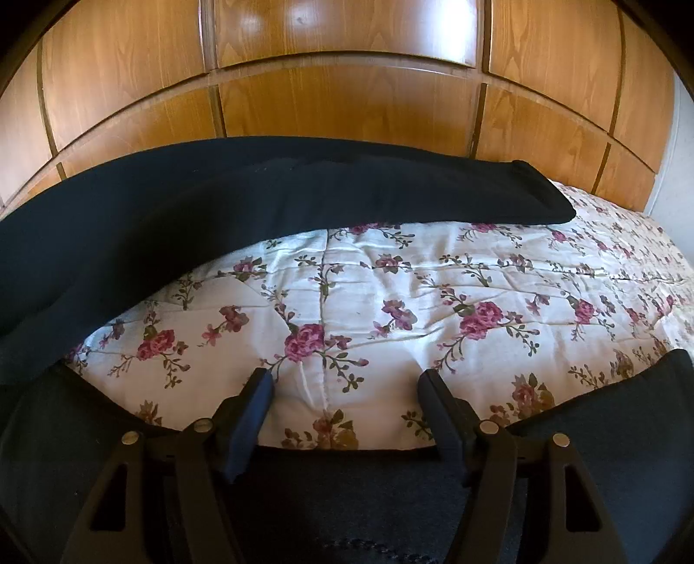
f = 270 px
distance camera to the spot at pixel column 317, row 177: 18 cm
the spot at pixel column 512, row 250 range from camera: 18 cm
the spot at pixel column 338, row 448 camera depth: 10 cm
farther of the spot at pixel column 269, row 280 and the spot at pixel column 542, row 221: The spot at pixel column 542, row 221
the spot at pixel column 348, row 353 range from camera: 12 cm
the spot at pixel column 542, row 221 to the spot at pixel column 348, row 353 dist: 25 cm
